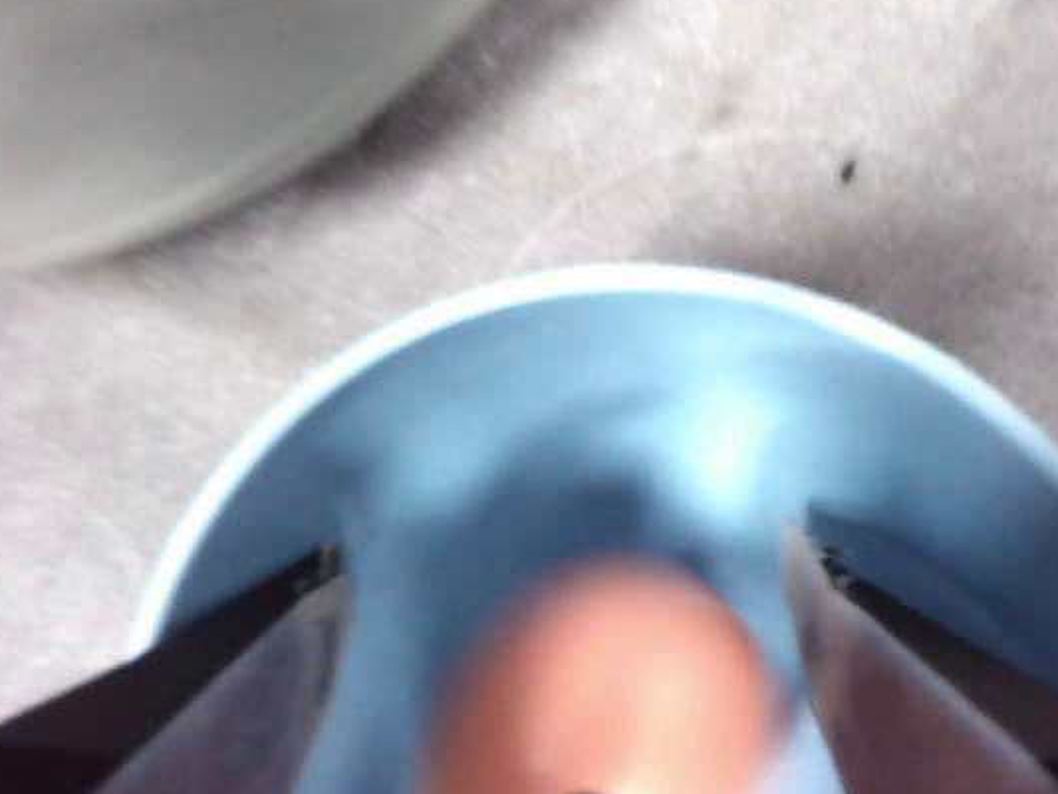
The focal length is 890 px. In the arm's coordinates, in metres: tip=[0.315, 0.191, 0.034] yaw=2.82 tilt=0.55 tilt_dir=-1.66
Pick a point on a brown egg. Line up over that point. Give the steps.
Brown egg: at (608, 715)
Spot straight below the gripper: (572, 568)
Gap right in the image ≈ 0.006 m
Gap up in the image ≈ -0.018 m
Image right, in the arm's axes = (cos(yaw), sin(yaw)) = (cos(2.82), sin(2.82)) = (-0.949, 0.316)
Image up, in the arm's axes = (-sin(yaw), cos(yaw)) = (-0.316, -0.949)
Move = gap right × image right + gap up × image up = 0.006 × (-0.949, 0.316) + (-0.018) × (-0.316, -0.949) = (0.000, 0.019) m
New position = tip + move = (0.315, 0.191) + (0.000, 0.019) = (0.315, 0.210) m
Distance to move = √(0.000² + 0.019²) = 0.019 m
Lined up before moving (within 0.02 m)? 0.019 < 0.02, so yes
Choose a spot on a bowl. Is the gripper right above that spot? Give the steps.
Bowl: at (717, 380)
Spot straight below the gripper: (572, 568)
Gap right in the image ≈ 0.021 m
Gap up in the image ≈ 0.026 m
Image right, in the arm's axes = (cos(yaw), sin(yaw)) = (cos(2.82), sin(2.82)) = (-0.949, 0.316)
Image up, in the arm's axes = (-sin(yaw), cos(yaw)) = (-0.316, -0.949)
Move = gap right × image right + gap up × image up = 0.021 × (-0.949, 0.316) + 0.026 × (-0.316, -0.949) = (-0.028, -0.018) m
New position = tip + move = (0.315, 0.191) + (-0.028, -0.018) = (0.287, 0.173) m
Distance to move = √((-0.028)² + (-0.018)²) = 0.033 m
Lined up (within 0.02 m)? 0.033 ≥ 0.02, so no
